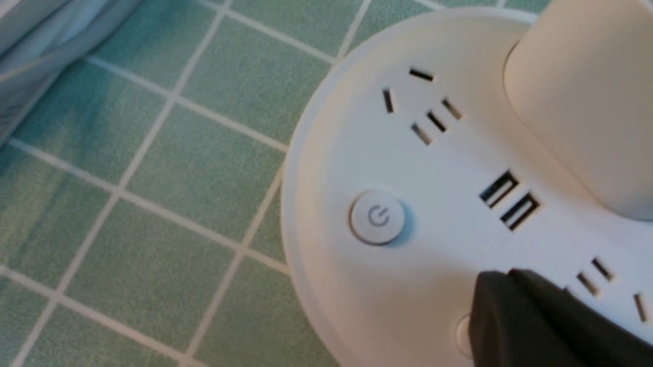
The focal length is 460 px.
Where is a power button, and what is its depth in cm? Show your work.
Location: (377, 218)
Opposite edges: (352, 209), (403, 226)
Size in pixels = √((403 - 352)² + (226 - 209)²) = 54 px
Physical size ≈ 1.5 cm
Distance = focal length × physical size / size in pixels = 460 × 1.5 / 54 = 12.8 cm
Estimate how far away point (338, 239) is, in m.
0.128
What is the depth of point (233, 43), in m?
0.169
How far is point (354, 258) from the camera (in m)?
0.127
